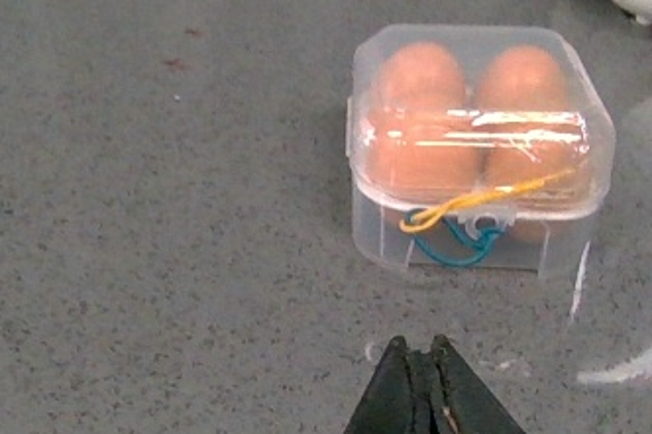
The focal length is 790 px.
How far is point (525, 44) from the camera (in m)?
0.347
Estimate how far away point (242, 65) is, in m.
0.458
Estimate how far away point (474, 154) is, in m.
0.294
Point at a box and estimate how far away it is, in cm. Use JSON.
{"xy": [480, 128], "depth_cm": 29.9}
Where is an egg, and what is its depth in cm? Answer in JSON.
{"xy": [423, 75], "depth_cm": 32.7}
